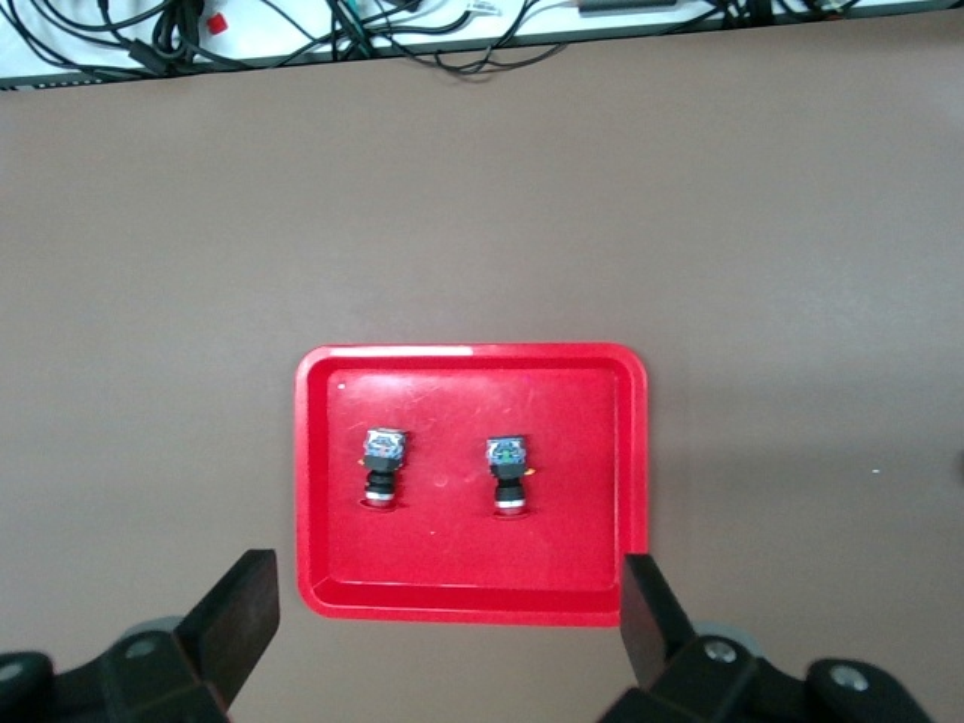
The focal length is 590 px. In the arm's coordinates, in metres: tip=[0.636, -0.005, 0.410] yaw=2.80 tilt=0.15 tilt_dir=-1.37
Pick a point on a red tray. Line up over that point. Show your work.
Red tray: at (470, 595)
Going straight down, the gripper lands at: (510, 451)
Error right in the image ≈ -0.043 m
Error up in the image ≈ -0.143 m
Image right, in the arm's axes = (cos(yaw), sin(yaw)) = (cos(2.80), sin(2.80)) = (-0.942, 0.335)
Image up, in the arm's axes = (-sin(yaw), cos(yaw)) = (-0.335, -0.942)
Move = error right × image right + error up × image up = -0.043 × (-0.942, 0.335) + (-0.143) × (-0.335, -0.942) = (0.088, 0.120) m
Goal = tip + move = (0.636, -0.005) + (0.088, 0.120) = (0.724, 0.115) m
Length of the move = √(0.088² + 0.120²) = 0.149 m
Lined up before the move (within 0.02 m)? 0.149 ≥ 0.02, so no
